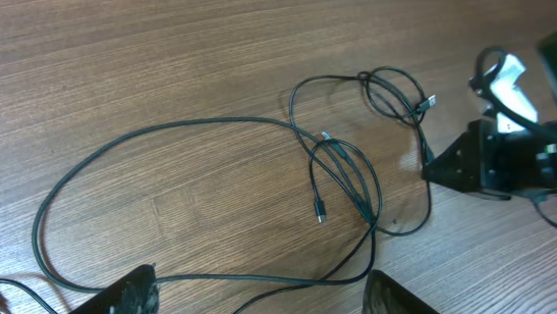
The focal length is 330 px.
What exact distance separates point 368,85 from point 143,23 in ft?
0.933

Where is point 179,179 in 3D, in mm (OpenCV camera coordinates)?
(-101, 23, 333)

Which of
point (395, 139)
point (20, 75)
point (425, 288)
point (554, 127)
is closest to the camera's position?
point (554, 127)

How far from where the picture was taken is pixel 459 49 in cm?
50.5

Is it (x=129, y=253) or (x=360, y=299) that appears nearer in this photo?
(x=129, y=253)

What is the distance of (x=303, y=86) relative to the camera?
0.409 m

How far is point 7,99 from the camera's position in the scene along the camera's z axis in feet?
1.020

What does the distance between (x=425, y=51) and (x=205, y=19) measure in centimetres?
31.0

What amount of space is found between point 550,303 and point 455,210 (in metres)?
0.160

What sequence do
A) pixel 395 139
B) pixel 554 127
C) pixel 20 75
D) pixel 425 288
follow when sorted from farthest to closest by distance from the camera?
pixel 395 139
pixel 425 288
pixel 20 75
pixel 554 127

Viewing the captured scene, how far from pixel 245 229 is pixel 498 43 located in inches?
19.53

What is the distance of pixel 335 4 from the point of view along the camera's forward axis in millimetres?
465

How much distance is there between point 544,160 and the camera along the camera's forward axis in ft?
0.911

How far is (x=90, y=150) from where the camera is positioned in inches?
12.50

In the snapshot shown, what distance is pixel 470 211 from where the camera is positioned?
418mm

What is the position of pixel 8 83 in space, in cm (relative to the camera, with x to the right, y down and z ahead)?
(-26.8, -7.3, 31.6)

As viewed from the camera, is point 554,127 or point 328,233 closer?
point 554,127

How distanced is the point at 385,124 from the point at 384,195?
0.092m

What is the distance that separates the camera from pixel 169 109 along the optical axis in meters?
0.353

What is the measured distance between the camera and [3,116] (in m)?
0.305

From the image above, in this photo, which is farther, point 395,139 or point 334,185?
point 395,139

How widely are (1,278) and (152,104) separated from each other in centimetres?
20.6

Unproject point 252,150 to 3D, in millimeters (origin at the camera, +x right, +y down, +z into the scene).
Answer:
(-29, -7, 364)
